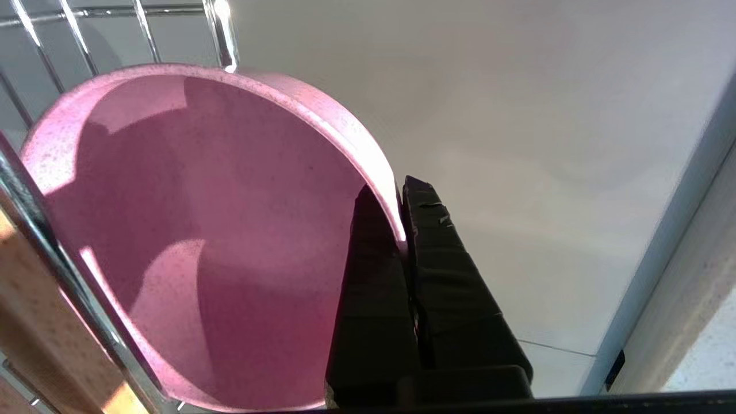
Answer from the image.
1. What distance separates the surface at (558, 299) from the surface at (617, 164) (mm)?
My estimate is 118 millimetres.
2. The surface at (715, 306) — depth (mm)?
Looks like 228 millimetres.
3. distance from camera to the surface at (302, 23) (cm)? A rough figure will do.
Maybe 23 centimetres.
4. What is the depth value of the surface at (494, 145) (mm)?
Looks like 232 millimetres.
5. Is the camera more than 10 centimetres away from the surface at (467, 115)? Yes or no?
Yes
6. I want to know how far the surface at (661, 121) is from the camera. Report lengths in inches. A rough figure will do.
8 inches or so.
